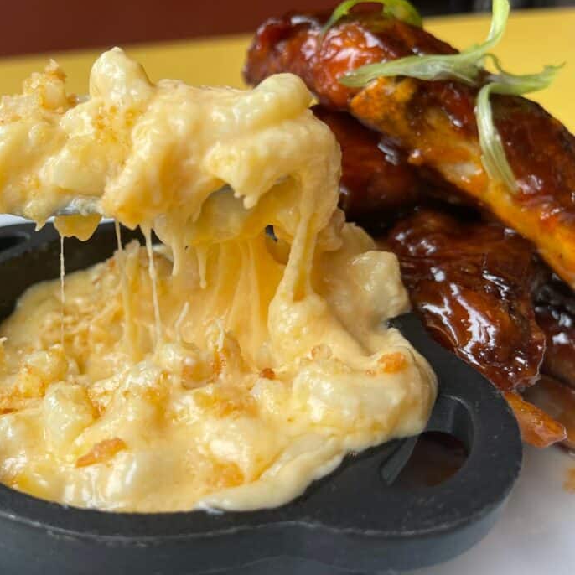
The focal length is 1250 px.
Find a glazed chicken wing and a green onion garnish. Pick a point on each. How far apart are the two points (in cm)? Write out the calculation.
Glazed chicken wing: pixel (479, 303), depth ≈ 25.8 cm
Green onion garnish: pixel (470, 75), depth ≈ 28.0 cm
Offset in the image plane ≈ 5.0 cm
Depth offset = 28.0 - 25.8 = 2.2 cm
Total distance = sqrt(offset in the image plane^2 + depth offset^2) = sqrt(5.0^2 + 2.2^2) = 5.5 cm
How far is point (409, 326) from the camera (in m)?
0.250
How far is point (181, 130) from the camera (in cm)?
23.0
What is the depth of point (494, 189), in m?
0.272
